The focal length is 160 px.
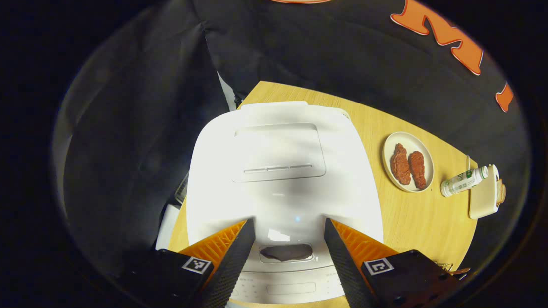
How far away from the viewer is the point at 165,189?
760 millimetres

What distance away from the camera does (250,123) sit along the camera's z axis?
21.0 centimetres

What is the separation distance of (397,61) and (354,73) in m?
0.165

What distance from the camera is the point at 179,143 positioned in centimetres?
74.9

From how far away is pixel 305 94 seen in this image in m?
0.499

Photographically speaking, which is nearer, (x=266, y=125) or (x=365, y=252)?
(x=365, y=252)

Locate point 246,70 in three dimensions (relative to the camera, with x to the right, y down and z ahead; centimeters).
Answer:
(-15.1, -48.4, 70.4)

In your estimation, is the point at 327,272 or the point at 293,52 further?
the point at 293,52

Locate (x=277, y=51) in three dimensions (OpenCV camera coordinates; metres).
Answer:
(0.004, -0.456, 0.503)

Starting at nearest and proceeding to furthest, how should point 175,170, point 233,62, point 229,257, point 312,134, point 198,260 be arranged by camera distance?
point 198,260, point 229,257, point 312,134, point 233,62, point 175,170

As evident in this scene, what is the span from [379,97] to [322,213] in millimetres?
522

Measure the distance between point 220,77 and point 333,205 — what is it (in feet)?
3.022

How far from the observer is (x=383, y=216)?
30.1cm

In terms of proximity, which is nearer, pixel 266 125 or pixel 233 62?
pixel 266 125

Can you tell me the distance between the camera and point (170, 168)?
75.2 cm

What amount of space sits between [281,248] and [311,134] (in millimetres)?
155

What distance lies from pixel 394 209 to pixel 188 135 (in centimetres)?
97.2

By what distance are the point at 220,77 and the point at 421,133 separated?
1024 mm

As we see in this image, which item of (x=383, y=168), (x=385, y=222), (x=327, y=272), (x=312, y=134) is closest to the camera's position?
(x=327, y=272)

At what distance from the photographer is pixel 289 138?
7.61 inches

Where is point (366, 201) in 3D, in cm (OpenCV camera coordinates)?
(10.1, 5.9, 14.6)

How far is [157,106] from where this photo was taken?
513mm

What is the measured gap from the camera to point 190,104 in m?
0.695
